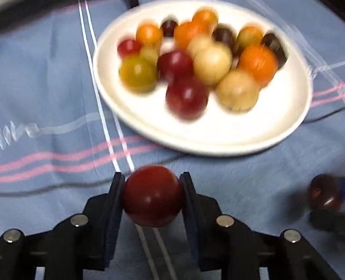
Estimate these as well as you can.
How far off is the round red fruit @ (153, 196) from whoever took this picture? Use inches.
around 4.1 inches
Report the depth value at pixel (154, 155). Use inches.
around 8.1 inches
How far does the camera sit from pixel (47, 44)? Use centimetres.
around 28.6 centimetres
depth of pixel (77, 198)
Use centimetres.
around 18.3 centimetres
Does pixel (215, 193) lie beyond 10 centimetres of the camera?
yes
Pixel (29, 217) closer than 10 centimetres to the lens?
no
